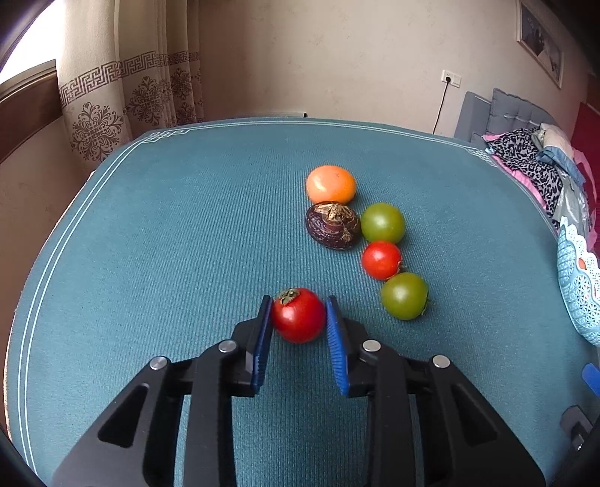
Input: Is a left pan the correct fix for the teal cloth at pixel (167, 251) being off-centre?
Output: yes
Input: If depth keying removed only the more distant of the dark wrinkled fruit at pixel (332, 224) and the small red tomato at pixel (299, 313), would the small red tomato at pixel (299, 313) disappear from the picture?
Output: no
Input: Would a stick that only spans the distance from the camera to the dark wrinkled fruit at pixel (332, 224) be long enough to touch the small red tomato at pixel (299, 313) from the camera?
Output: yes
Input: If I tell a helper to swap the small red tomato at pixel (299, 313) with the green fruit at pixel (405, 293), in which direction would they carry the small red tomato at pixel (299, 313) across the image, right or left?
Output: right
